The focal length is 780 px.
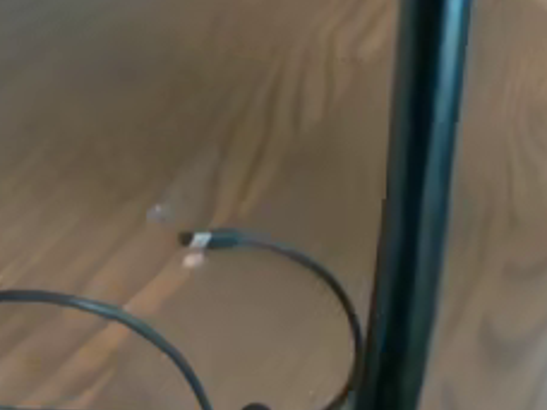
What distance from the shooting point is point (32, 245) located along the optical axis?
0.473 m

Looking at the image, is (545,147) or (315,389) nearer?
(315,389)

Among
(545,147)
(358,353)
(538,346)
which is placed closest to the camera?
(358,353)

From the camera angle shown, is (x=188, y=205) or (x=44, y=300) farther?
(x=188, y=205)

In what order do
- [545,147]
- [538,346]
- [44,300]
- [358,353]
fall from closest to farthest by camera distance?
[44,300], [358,353], [538,346], [545,147]

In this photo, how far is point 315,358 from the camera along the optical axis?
0.487 metres

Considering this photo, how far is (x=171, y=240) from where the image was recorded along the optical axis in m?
0.507

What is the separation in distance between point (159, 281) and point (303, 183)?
14.2 centimetres

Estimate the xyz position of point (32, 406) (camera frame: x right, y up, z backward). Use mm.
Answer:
(-124, -104, -415)

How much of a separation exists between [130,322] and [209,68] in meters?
0.240

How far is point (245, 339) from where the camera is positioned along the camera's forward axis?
1.574ft

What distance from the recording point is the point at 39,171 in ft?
1.661

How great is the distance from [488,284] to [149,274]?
250mm

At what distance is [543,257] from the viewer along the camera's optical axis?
61.0 cm

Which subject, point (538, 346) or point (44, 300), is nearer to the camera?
point (44, 300)

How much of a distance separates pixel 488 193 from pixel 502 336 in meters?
0.138

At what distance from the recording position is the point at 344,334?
50.5 cm

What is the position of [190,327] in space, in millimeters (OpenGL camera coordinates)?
(-49, -73, -473)

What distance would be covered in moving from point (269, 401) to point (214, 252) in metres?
0.104

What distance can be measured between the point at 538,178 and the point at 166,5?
35.1 cm

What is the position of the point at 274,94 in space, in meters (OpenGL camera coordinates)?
(0.002, 0.089, -0.624)

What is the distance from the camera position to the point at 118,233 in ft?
1.629

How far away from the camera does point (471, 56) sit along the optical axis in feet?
2.472
